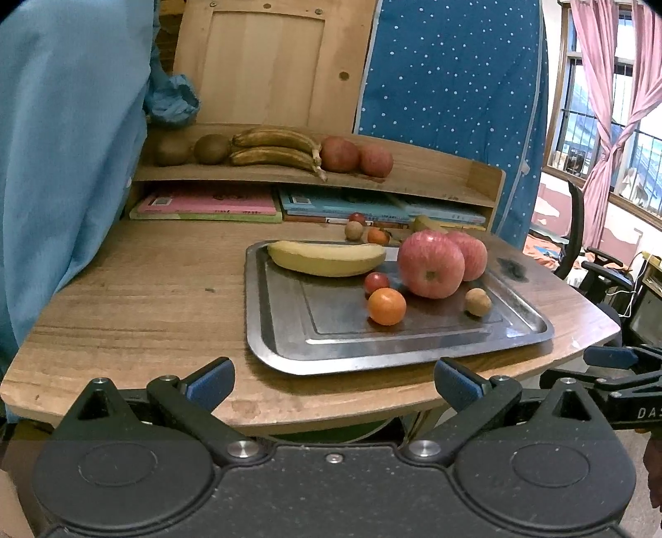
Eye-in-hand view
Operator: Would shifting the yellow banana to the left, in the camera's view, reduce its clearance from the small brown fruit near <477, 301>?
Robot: No.
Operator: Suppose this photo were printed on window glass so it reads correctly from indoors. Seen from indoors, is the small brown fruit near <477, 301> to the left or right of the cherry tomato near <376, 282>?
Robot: Right.
